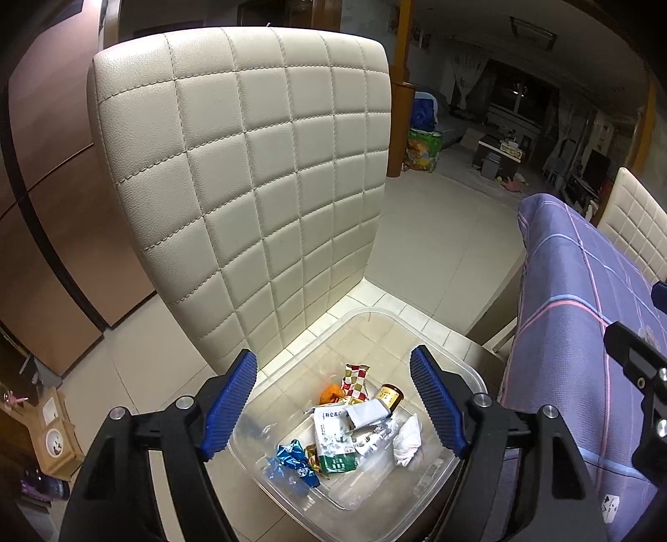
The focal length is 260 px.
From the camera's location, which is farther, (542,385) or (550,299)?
(550,299)

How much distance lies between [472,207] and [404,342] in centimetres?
206.3

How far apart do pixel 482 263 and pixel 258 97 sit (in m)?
1.593

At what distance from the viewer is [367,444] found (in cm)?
31.9

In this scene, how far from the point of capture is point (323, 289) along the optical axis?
46.8 centimetres

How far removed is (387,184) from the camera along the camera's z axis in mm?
1996

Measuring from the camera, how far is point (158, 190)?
0.154 meters

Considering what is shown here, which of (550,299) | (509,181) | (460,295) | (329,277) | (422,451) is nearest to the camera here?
(550,299)

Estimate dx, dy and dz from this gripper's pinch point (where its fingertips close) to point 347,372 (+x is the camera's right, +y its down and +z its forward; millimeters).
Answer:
(23, 108, 264)

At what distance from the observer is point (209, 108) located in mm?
159

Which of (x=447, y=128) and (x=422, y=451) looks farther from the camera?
(x=447, y=128)

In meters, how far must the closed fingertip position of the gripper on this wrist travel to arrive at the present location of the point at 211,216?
0.168

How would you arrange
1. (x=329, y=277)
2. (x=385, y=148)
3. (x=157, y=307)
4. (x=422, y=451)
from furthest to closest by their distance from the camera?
(x=157, y=307), (x=329, y=277), (x=385, y=148), (x=422, y=451)

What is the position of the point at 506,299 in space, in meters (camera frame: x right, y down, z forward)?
(0.443, 0.043, 0.547)

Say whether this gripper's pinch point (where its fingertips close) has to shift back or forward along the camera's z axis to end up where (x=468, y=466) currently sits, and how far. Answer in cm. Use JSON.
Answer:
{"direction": "back", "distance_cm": 8.4}

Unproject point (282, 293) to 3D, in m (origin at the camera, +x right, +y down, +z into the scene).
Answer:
(-0.075, 0.015, 0.369)

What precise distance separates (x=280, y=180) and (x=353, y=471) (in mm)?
401

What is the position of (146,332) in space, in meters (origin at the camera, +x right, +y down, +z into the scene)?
(-0.860, 0.229, 0.933)

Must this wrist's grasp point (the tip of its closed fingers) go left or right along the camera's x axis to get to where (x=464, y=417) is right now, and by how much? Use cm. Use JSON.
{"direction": "right", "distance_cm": 4.2}

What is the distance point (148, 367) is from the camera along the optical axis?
82.6cm

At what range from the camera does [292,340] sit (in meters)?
0.482

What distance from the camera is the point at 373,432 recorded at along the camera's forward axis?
1.074 ft

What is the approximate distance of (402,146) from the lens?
1934mm

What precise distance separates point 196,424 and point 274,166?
0.821 ft

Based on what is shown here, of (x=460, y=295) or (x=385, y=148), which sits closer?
(x=385, y=148)

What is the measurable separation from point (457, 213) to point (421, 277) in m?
0.897

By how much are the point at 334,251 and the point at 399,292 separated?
0.856 m
